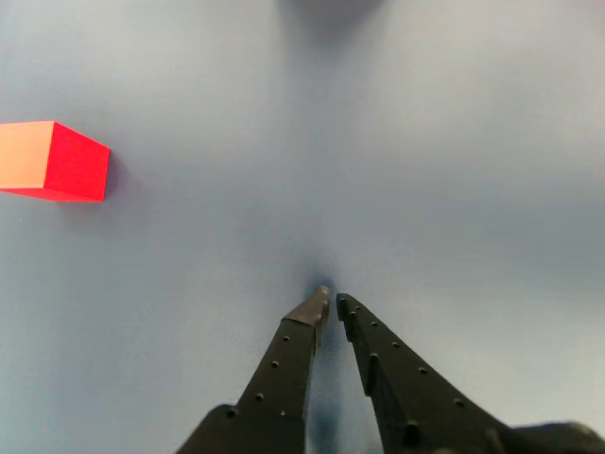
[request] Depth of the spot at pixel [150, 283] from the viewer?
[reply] Roughly 14.3 centimeters from the viewpoint.
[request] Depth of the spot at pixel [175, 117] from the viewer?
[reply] Roughly 15.1 centimeters from the viewpoint.
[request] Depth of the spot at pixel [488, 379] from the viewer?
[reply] Roughly 13.1 centimeters from the viewpoint.
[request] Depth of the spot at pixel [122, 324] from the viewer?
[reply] Roughly 14.1 centimeters from the viewpoint.
